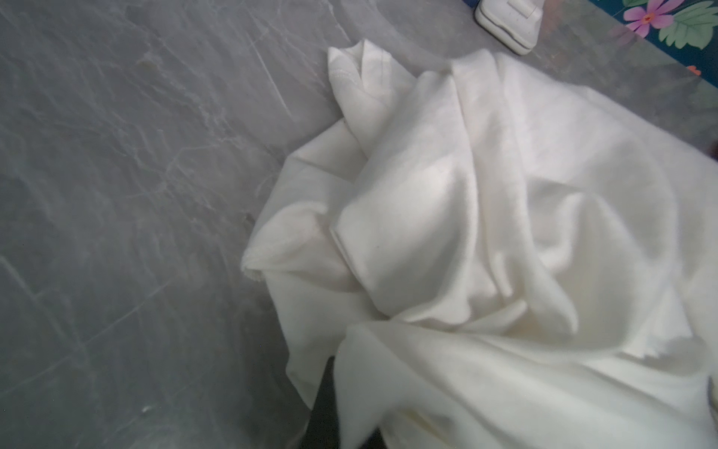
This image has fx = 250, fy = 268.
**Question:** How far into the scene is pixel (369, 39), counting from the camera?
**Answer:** 198 mm

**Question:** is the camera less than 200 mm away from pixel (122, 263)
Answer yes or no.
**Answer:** yes

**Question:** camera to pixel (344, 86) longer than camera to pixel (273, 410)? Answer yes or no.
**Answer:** yes

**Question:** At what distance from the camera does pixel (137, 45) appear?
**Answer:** 146 mm

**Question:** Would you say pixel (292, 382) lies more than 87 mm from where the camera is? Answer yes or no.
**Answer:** yes

